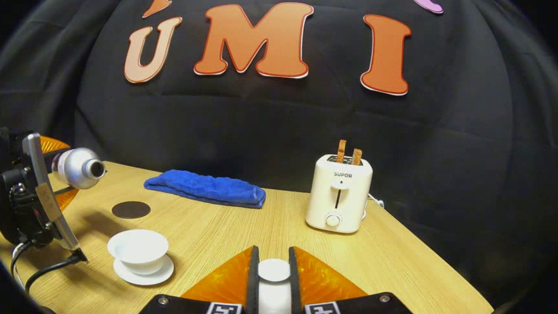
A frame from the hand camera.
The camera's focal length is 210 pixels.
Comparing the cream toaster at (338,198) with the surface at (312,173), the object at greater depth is the surface at (312,173).
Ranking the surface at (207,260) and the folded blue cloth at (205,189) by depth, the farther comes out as the folded blue cloth at (205,189).
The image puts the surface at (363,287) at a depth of 23.0 centimetres.
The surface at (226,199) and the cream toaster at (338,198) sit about 29.0 centimetres from each other.
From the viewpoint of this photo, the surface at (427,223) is 58.0 centimetres away.
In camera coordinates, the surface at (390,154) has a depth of 57.1 centimetres.
